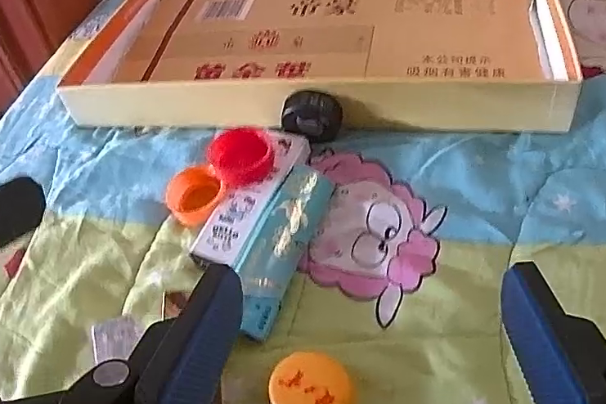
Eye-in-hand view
Where is the orange cap at (x=194, y=195) relative to the yellow-orange bottle cap at (x=311, y=392) in the image, left or right?
a) right b) left
b)
The yellow-orange bottle cap at (x=311, y=392) stays where it is. Does the shallow tray at (x=449, y=105) need to be moved left or right to reach it?
a) left b) right
a)
Which is it in the photo: is the teal-and-white carton at (x=262, y=233) to the left or to the right of the shallow tray at (x=449, y=105)?
a) right b) left
b)
With the shallow tray at (x=449, y=105) as the goal, is the required motion of the red cap at (x=240, y=155) to the left or to the right in the image?
a) right b) left
a)
